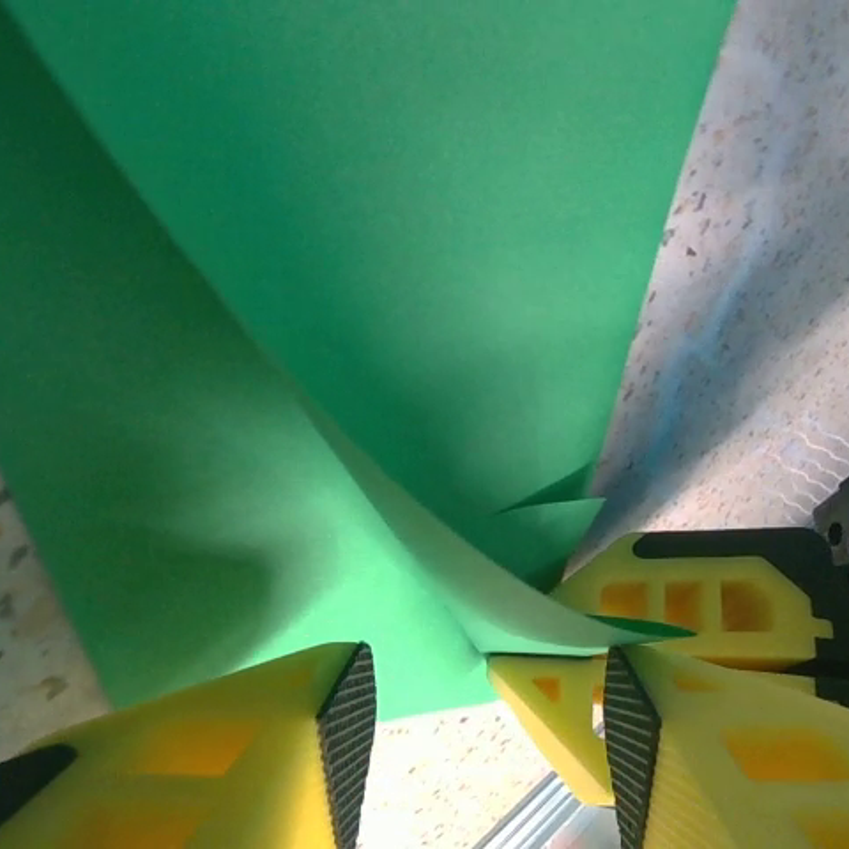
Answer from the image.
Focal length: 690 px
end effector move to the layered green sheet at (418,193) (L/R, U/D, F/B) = left by 8 mm, then up by 61 mm, then forward by 11 mm
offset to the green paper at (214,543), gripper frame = left by 32 mm, then up by 24 mm, then back by 3 mm
